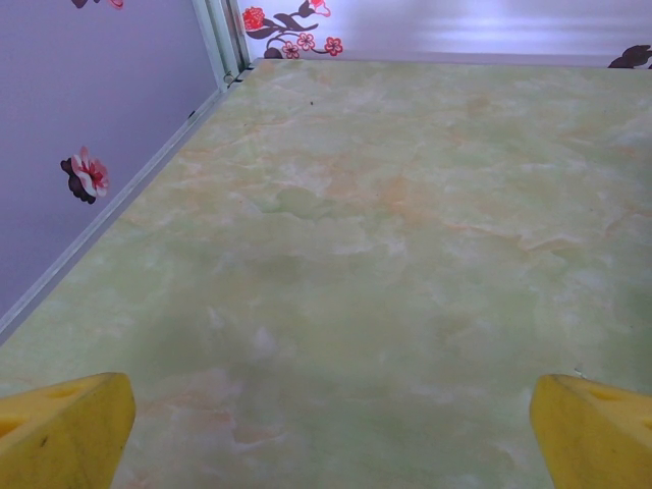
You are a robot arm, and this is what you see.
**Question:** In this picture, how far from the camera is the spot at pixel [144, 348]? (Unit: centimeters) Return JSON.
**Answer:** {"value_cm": 19.3}

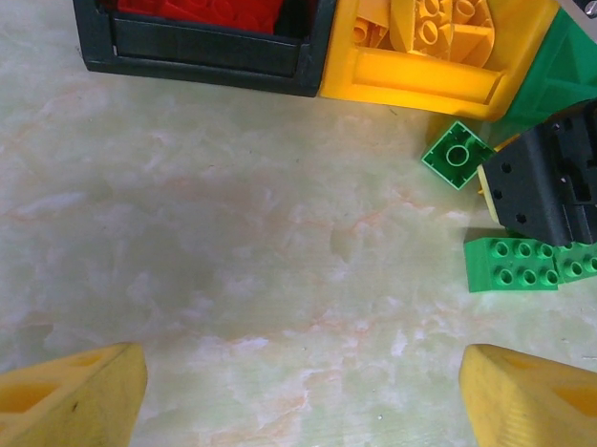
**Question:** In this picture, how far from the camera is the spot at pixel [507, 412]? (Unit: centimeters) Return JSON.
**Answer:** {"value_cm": 7.3}

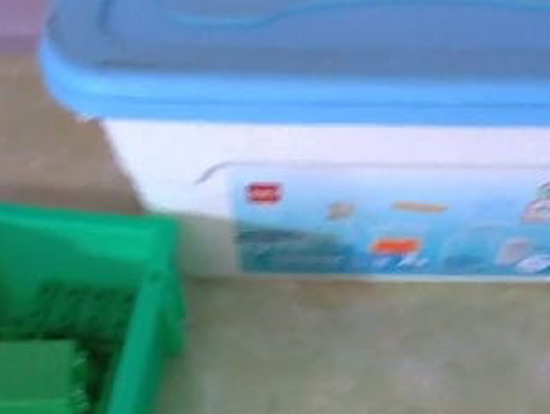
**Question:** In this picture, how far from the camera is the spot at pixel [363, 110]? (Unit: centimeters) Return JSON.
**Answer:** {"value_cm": 27.8}

